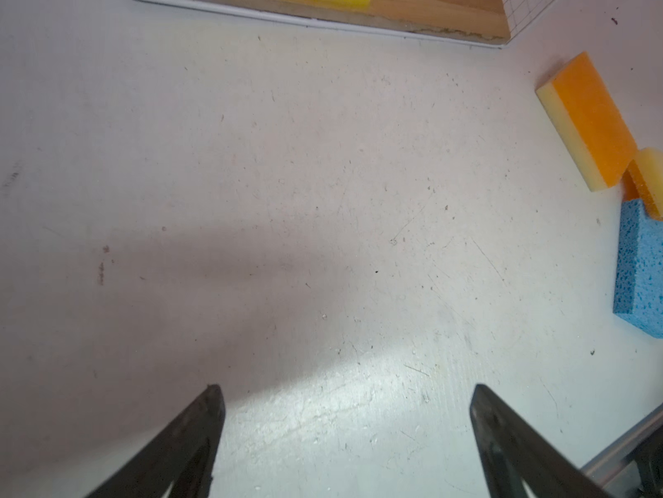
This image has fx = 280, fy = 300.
- the spot at 218,302 ↔ the loose blue sponge seen at 645,267 distance (inches): 15.4
- the loose blue sponge seen at 645,267 depth (inches): 10.3
- the spot at 218,302 distance to camera (inches): 6.1
- nearer to lens (the spot at 140,301 / the spot at 291,115): spot at 140,301
- the spot at 32,375 range from camera (inches): 5.1
- the spot at 131,47 distance from lens (inches): 6.2
- estimated depth of the spot at 405,415 (inches): 7.1
- the spot at 44,106 depth (inches): 5.6
